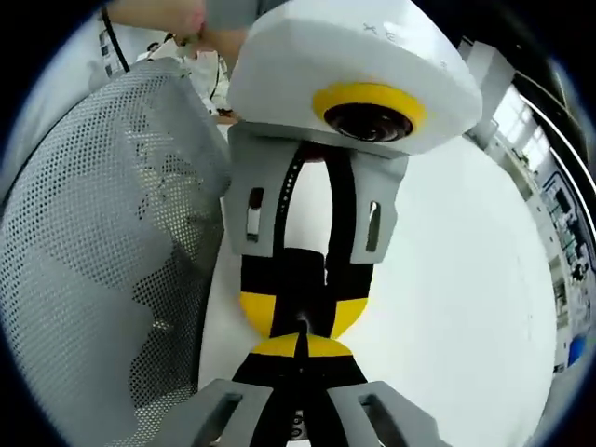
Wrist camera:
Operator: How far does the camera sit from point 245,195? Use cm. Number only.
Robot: 9.5
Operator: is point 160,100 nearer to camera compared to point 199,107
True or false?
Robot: True.
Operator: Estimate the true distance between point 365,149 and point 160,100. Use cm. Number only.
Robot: 17.5
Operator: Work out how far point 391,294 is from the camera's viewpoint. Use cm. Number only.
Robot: 17.8
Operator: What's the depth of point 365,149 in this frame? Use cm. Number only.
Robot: 8.7
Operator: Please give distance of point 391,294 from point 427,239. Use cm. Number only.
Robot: 10.1
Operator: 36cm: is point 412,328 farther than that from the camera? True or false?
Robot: False.
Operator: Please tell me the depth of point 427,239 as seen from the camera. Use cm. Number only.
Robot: 21.9
